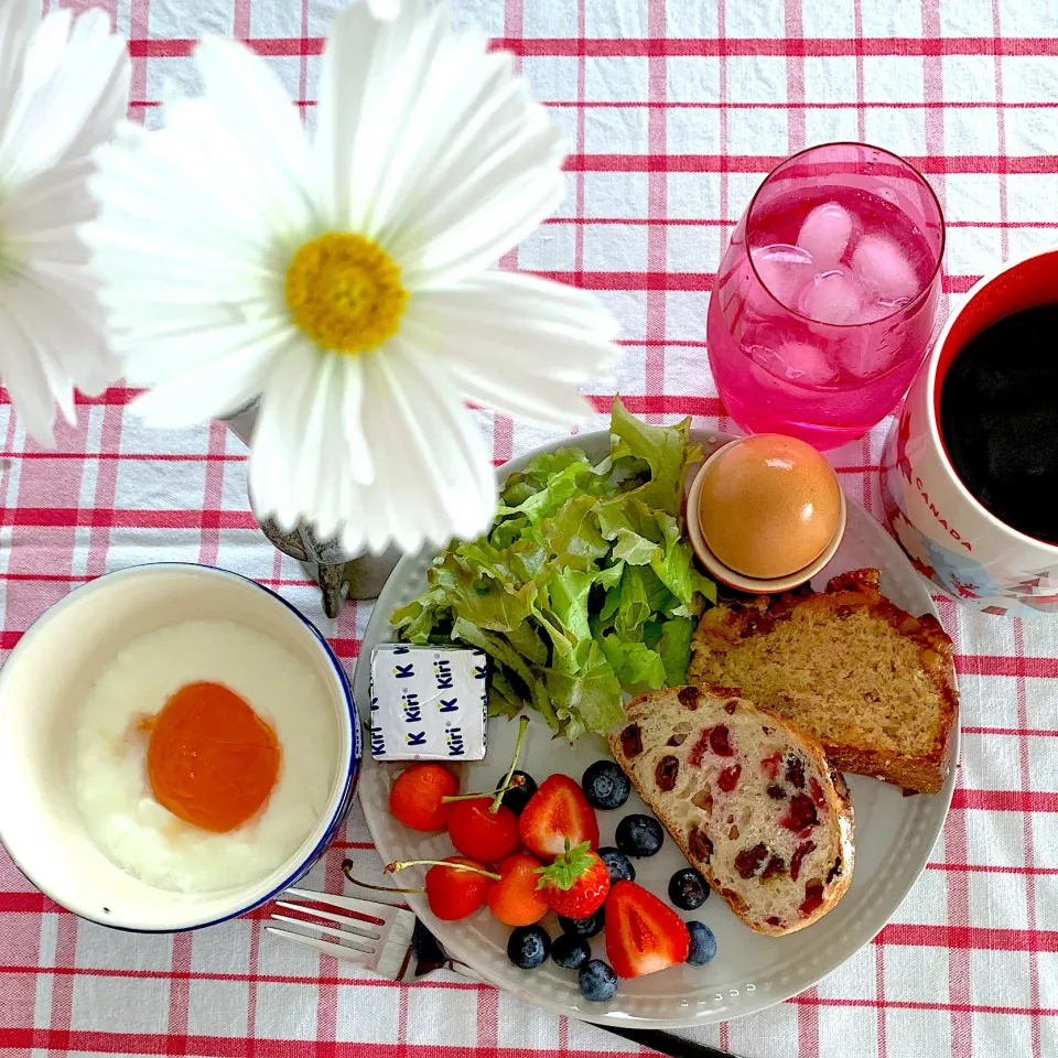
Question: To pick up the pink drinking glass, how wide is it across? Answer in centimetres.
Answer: 8.0 cm

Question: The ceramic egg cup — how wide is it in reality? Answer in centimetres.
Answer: 5.5 cm

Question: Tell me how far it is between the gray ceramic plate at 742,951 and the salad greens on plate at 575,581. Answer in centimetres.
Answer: 15.6 cm

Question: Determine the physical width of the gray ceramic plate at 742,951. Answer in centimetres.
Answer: 22.5 cm

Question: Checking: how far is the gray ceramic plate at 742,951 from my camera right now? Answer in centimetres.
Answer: 65.2 cm

